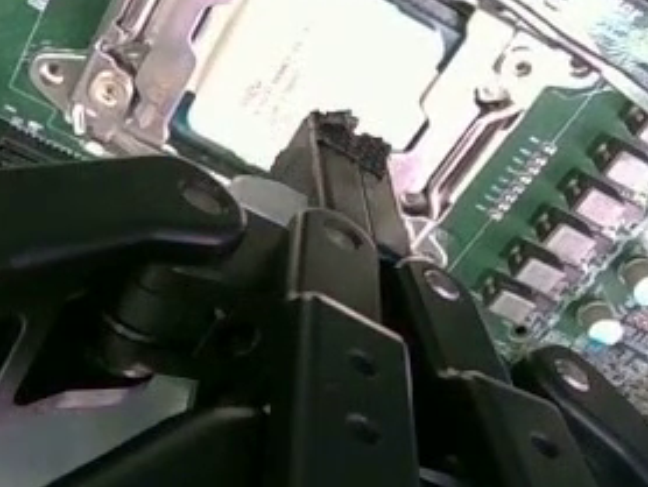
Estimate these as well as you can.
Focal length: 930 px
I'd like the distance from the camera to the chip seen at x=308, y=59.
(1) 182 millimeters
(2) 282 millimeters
1
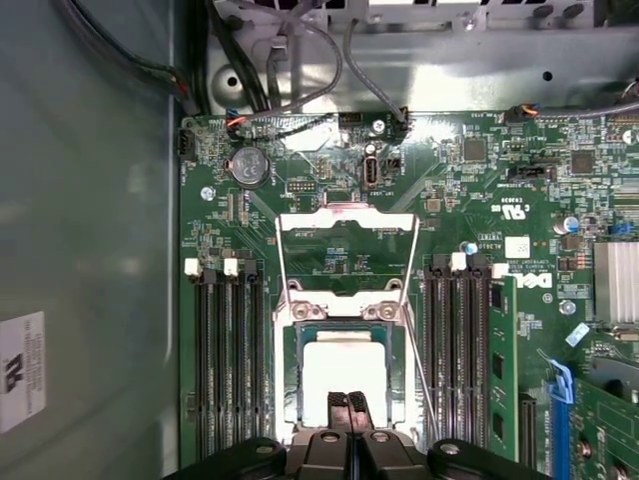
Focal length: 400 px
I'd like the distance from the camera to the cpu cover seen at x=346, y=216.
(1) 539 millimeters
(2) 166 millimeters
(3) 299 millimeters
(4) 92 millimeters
2
